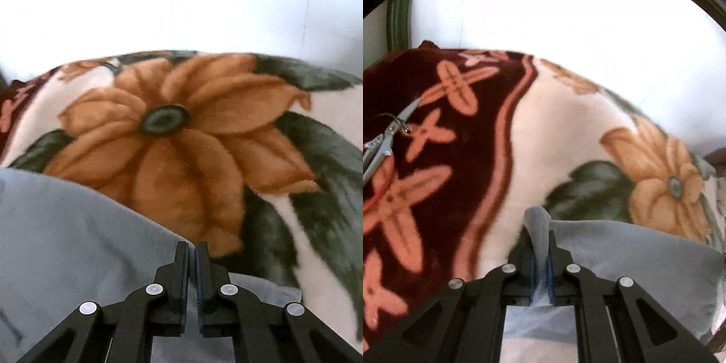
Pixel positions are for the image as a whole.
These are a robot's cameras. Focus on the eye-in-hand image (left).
How much farther from the camera is the surface at (317, 73) than the surface at (64, 233)? Answer: 5.6 inches
Give me the range from the camera to the surface at (176, 185). Answer: 10.0 inches
How far off is the surface at (128, 226) from whoever took this picture? Answer: 6.1 inches
